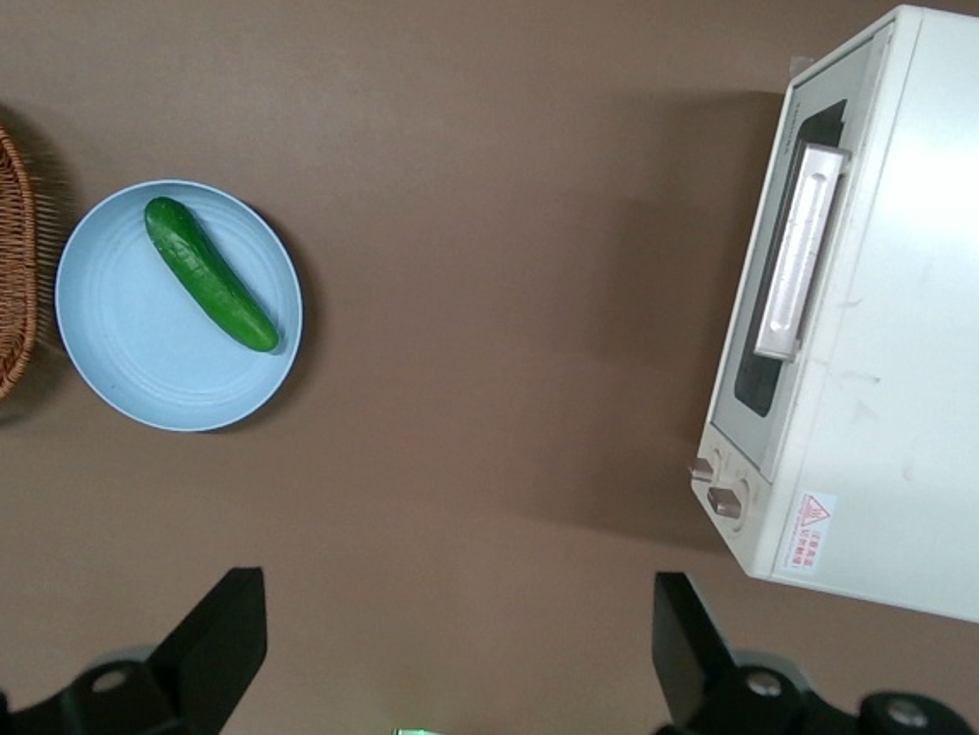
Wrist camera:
[request] Would the plate go between two walls 39 cm apart? Answer yes or no.
[reply] yes
[request] Where along the depth axis is the silver handle at pixel <822, 161>, counting from the camera? Use cm. Digits only.
[reply] 40.0
